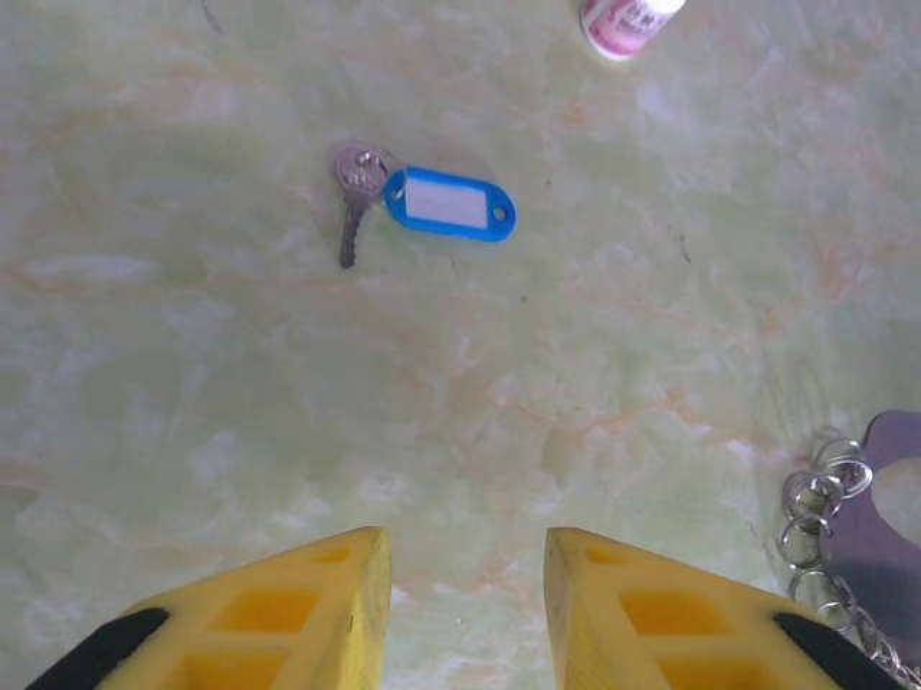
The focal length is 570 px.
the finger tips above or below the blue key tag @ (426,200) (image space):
below
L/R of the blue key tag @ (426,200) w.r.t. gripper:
left
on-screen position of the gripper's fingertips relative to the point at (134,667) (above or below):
above
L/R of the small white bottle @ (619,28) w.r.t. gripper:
right
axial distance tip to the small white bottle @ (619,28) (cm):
18.4
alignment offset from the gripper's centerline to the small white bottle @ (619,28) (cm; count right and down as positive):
[5.7, -7.4]
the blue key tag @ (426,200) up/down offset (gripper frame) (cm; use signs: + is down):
-2.2
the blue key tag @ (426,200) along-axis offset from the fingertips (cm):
12.1
